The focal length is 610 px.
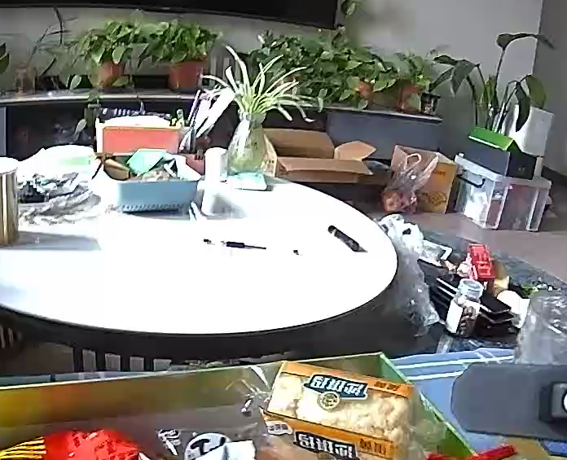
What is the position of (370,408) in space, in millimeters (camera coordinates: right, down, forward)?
(40, 78, 265)

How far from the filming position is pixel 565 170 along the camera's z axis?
4.267 metres

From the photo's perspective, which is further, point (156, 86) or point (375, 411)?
point (156, 86)

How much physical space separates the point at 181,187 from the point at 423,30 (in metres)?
2.384

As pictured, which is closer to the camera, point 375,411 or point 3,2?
point 375,411

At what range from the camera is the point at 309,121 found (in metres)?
2.637

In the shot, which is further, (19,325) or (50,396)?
(19,325)

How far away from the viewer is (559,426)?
0.126 m

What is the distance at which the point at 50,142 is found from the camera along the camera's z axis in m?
2.168

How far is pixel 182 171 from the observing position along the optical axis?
1096 millimetres

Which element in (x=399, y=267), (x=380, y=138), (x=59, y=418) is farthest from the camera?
(x=380, y=138)

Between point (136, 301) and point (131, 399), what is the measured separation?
1.403ft

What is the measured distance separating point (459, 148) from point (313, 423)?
293.3 centimetres

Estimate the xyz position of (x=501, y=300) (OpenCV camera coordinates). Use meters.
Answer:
(0.392, 0.111, 1.044)

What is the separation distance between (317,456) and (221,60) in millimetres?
2443

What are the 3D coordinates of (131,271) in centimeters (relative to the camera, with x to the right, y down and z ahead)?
(-19.7, 5.2, 77.8)

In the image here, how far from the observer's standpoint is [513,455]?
0.802ft

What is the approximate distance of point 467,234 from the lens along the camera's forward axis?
2616 millimetres

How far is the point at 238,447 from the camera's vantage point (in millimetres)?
208

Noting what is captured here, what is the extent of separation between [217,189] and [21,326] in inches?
22.97

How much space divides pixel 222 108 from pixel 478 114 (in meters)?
2.203

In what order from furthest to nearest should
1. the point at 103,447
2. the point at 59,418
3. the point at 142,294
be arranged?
the point at 142,294, the point at 59,418, the point at 103,447

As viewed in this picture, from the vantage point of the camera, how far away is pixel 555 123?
4.107 meters
